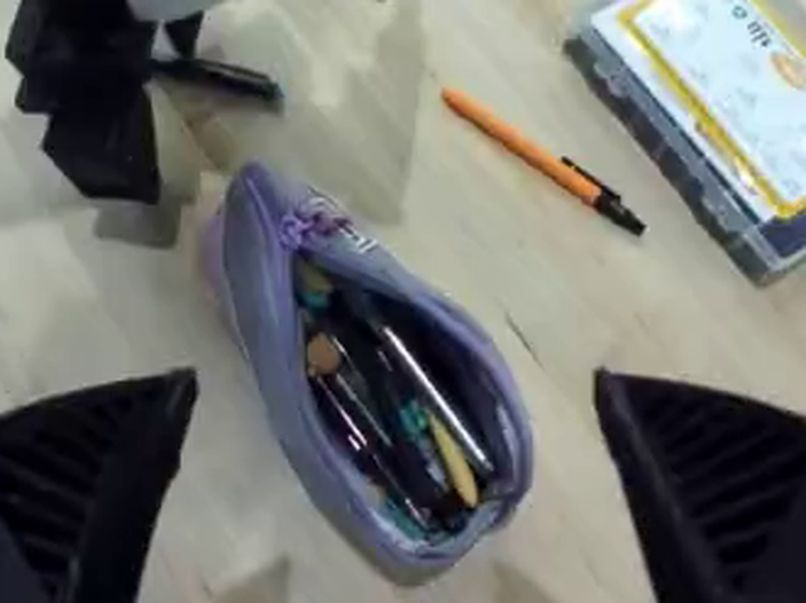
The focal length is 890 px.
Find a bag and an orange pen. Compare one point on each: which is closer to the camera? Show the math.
Bag: at (274, 220), depth ≈ 40.5 cm
Orange pen: at (558, 167), depth ≈ 52.7 cm
Compare the depths: 40.5 < 52.7
Closer to the camera: bag
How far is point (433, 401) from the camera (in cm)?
43.4
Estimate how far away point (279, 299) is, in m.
0.395
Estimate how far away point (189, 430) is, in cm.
46.0
